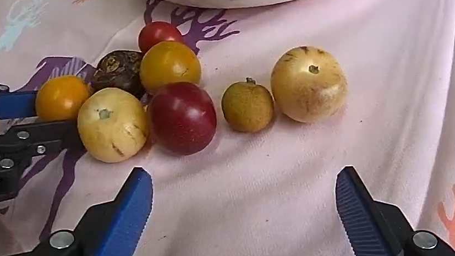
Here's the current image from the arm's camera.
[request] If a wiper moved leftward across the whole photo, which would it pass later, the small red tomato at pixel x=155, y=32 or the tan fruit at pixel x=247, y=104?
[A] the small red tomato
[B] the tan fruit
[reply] [A] the small red tomato
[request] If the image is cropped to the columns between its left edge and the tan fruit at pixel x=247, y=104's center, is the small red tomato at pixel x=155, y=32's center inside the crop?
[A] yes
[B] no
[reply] [A] yes
